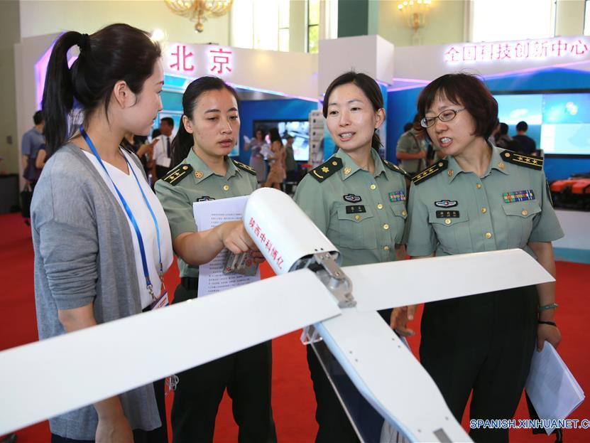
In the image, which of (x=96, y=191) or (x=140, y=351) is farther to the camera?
(x=96, y=191)

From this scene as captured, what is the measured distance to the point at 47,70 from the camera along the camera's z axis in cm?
104

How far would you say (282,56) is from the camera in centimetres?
877

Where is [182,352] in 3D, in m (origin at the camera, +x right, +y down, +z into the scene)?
(-0.14, 0.16, 0.62)

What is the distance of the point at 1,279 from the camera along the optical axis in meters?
4.37

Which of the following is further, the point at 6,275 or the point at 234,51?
the point at 234,51

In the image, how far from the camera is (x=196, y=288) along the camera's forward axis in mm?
1559

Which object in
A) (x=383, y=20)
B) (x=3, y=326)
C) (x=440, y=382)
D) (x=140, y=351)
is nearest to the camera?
(x=140, y=351)

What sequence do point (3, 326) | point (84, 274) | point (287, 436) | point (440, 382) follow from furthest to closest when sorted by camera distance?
1. point (3, 326)
2. point (287, 436)
3. point (440, 382)
4. point (84, 274)

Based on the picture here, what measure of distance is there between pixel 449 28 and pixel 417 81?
354 cm

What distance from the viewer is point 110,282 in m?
0.99

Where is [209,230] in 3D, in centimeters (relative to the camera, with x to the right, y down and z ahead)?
(-21, 2, 124)

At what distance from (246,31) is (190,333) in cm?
1330

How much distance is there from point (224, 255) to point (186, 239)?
160mm

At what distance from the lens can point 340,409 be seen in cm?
139

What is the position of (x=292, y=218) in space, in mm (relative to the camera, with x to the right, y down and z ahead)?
(-4, -5, 860)

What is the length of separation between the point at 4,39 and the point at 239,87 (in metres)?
4.29

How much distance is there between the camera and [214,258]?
1392mm

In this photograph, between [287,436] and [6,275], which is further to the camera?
[6,275]

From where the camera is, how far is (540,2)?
9600mm

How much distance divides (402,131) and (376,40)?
2.32m

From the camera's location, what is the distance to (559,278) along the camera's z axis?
4347 mm

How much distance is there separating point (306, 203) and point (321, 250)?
0.67 metres
